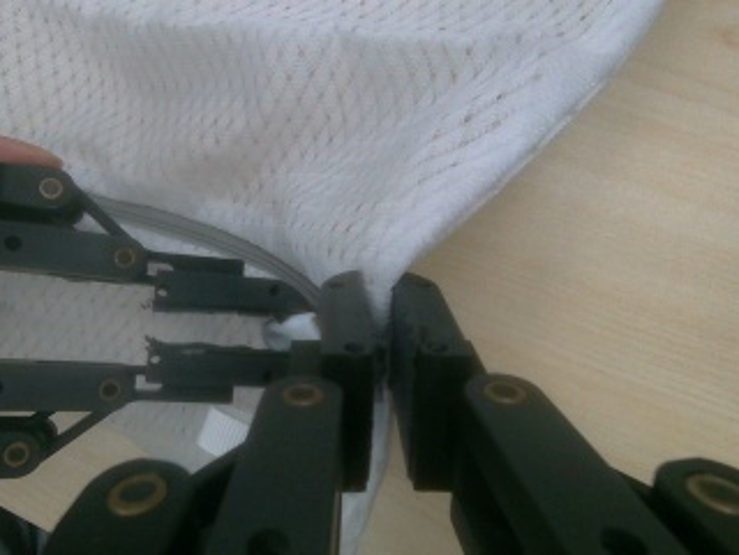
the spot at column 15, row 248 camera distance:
123 millimeters
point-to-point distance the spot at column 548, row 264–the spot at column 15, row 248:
158 millimeters
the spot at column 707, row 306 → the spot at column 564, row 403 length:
52 millimeters
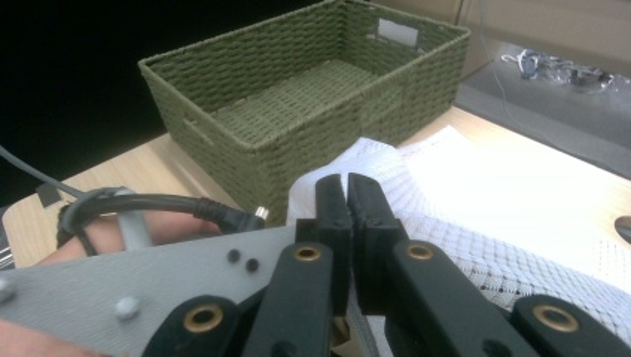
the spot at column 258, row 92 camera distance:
555 millimeters
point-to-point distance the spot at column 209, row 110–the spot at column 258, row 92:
92 millimeters
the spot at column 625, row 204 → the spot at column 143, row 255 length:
485 millimeters
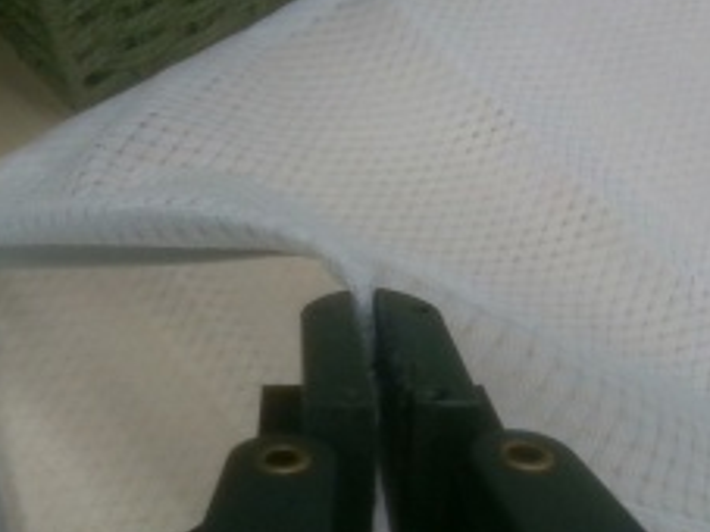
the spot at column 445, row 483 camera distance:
77 millimeters
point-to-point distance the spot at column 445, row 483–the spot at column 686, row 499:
171 millimeters
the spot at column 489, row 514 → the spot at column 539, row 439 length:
13 millimeters
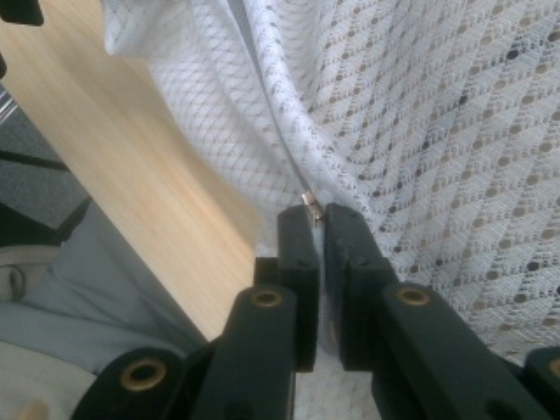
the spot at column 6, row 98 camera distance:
1130 millimeters
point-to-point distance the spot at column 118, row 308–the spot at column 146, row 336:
32 millimeters
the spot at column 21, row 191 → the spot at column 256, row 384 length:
1244 millimeters
